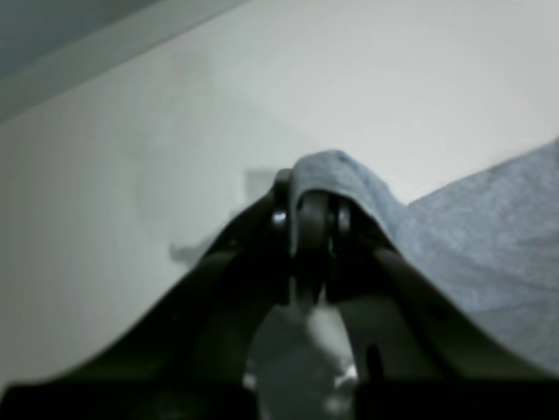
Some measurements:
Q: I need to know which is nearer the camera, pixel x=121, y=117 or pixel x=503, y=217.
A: pixel x=503, y=217
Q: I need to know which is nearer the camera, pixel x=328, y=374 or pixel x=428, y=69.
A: pixel x=328, y=374
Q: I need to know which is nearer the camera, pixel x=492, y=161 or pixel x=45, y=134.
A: pixel x=492, y=161
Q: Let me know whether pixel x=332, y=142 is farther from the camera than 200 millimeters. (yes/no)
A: yes
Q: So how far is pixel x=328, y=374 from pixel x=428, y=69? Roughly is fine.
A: 283 millimeters
